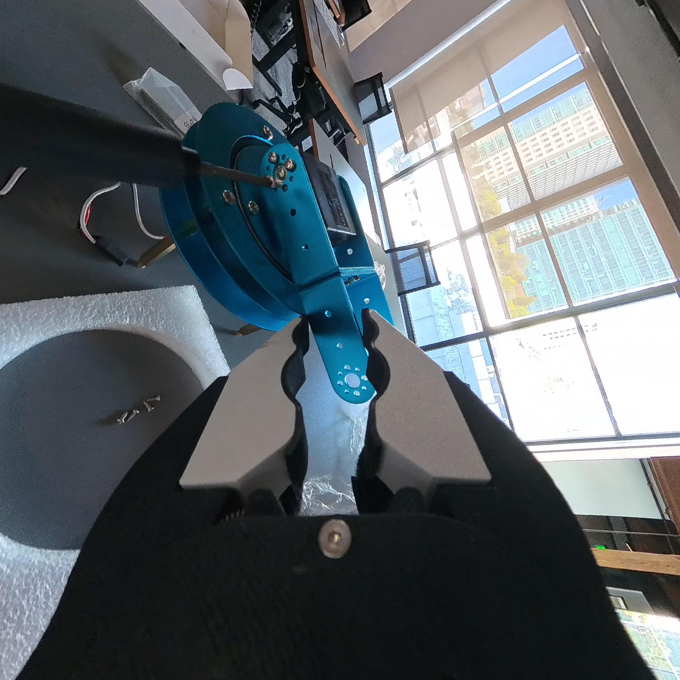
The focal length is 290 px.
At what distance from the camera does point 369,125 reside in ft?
13.886

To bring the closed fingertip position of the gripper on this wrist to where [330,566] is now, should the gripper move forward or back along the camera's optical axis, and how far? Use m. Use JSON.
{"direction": "back", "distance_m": 0.106}

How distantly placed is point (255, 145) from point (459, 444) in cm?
16.7

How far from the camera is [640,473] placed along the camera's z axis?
128.10 inches

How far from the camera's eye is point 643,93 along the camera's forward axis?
247.4cm

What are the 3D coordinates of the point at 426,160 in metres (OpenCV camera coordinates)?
(1.135, -2.361, 3.755)

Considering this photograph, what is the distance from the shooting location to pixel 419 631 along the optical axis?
0.040m

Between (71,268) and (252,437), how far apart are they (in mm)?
132

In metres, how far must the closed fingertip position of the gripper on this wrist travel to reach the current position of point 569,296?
3.518

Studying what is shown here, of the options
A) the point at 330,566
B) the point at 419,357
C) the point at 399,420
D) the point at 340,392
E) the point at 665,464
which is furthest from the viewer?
the point at 665,464

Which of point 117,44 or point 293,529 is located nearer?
point 293,529

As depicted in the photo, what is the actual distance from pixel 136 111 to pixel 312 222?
156mm

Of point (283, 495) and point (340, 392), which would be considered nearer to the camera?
point (340, 392)

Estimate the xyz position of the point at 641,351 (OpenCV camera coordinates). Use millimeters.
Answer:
(2631, 97, 2486)

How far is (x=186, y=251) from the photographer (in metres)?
0.133

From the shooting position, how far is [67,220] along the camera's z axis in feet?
0.446

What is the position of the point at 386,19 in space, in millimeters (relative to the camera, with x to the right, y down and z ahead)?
(650, -4511, 4013)

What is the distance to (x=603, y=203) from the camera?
2740mm

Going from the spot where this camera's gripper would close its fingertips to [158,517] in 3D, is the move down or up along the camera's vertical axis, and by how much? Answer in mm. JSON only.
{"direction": "down", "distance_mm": 49}

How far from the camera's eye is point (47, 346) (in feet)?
0.390

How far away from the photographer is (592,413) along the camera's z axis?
2.631 metres

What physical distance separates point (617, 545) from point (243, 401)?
6149mm

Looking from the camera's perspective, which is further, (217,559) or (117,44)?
(117,44)

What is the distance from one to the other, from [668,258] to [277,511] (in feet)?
12.312

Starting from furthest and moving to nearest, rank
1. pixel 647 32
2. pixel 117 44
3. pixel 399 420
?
pixel 647 32 > pixel 117 44 > pixel 399 420

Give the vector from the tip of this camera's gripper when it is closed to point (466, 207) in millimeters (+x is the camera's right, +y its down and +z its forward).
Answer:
(1530, -1584, 3282)

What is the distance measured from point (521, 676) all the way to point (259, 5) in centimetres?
397.9
